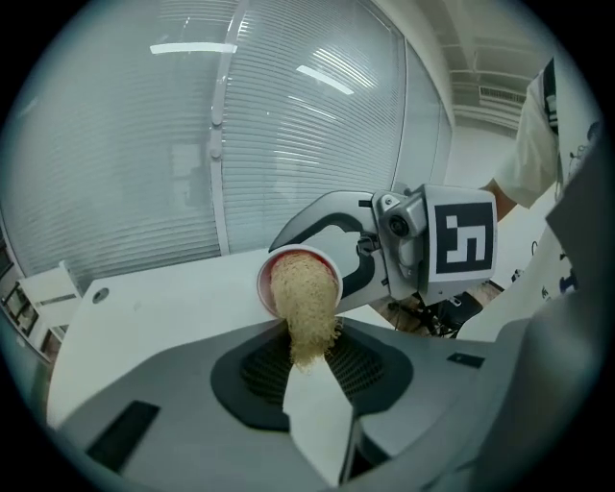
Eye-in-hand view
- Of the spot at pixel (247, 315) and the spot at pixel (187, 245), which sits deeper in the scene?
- The spot at pixel (187, 245) is the farther one.
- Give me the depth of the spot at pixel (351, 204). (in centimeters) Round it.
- Estimated at 12 cm.
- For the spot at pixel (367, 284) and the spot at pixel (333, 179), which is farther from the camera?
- The spot at pixel (333, 179), by depth.
